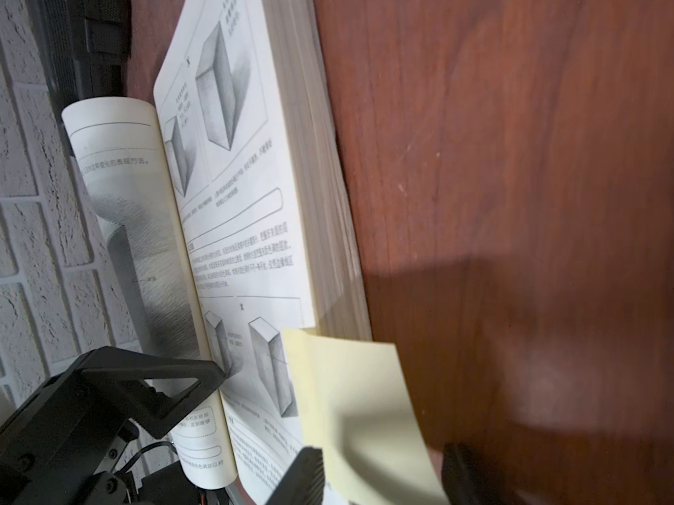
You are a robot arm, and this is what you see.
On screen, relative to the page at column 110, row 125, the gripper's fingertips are lower.
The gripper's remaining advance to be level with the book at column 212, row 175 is 100 millimetres.
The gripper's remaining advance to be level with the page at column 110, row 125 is 157 millimetres.
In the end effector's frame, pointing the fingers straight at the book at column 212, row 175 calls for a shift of 85 millimetres left and 58 millimetres up.
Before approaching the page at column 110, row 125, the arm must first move 171 millimetres left and 75 millimetres up.
